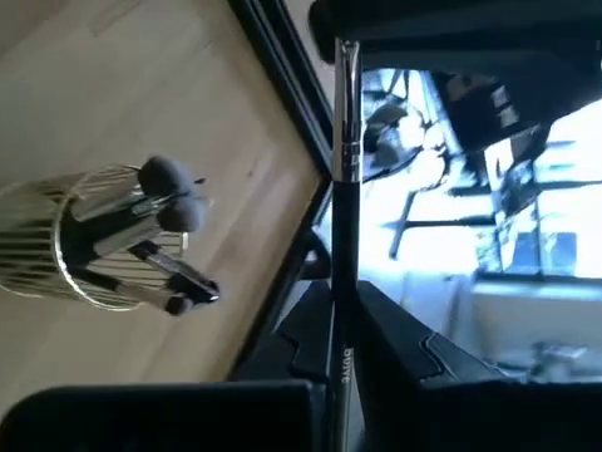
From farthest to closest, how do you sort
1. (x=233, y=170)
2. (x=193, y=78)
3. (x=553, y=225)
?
1. (x=553, y=225)
2. (x=233, y=170)
3. (x=193, y=78)

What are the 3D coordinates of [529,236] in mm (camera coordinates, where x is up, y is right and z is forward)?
(-90, 1935, 3429)

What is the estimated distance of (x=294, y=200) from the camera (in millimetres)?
535

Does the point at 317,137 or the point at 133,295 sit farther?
the point at 317,137

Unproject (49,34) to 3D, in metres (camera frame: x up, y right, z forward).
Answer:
(0.134, -0.176, 0.285)

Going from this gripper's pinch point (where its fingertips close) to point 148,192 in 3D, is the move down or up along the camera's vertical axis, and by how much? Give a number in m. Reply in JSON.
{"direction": "up", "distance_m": 0.038}

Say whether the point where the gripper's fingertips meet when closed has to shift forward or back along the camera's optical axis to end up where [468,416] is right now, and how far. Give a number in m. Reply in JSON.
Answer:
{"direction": "back", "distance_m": 0.065}

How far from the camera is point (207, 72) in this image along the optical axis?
41.2 cm

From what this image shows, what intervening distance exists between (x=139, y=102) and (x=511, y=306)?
12.754 ft

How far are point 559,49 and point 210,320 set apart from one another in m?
0.37

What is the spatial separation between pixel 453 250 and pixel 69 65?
3758mm

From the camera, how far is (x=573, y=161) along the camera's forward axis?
10.308 feet

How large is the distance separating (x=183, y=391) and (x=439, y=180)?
3820 millimetres

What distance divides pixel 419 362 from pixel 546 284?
4038 mm

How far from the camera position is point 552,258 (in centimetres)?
339.1

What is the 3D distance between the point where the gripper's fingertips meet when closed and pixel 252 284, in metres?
0.36

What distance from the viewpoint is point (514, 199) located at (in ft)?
11.18

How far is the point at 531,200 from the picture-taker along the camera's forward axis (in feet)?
10.95

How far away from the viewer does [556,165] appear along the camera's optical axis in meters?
3.20

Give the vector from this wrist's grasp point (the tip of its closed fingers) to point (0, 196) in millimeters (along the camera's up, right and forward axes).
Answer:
(38, -200, 148)

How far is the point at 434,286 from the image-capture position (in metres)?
4.02

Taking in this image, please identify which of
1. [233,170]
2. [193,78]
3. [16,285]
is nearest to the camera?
[16,285]

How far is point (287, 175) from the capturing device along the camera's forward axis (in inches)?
20.67

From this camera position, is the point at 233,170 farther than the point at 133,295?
Yes

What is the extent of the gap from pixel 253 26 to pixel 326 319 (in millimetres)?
453

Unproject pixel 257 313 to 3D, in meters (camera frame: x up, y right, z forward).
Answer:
(-0.099, -0.049, 0.467)

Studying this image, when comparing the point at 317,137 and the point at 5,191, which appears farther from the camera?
the point at 317,137
